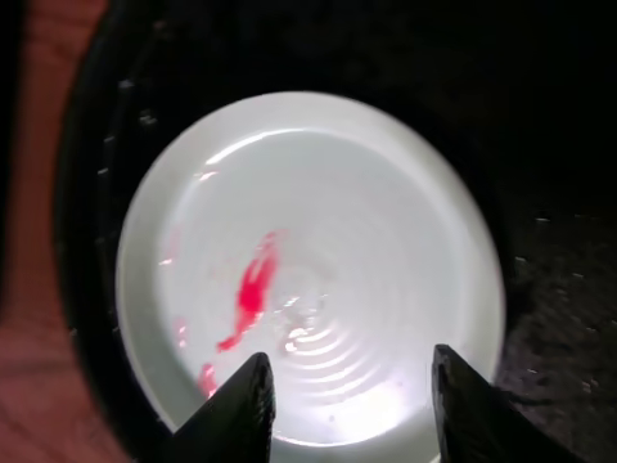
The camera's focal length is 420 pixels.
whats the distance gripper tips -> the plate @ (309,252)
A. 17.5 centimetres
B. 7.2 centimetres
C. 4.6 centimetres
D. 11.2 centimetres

D

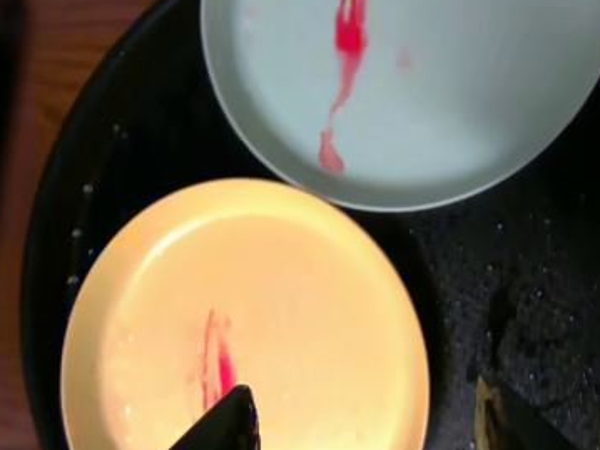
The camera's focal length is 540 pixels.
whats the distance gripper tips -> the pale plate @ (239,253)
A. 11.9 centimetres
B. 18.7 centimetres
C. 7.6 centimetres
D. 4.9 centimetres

B

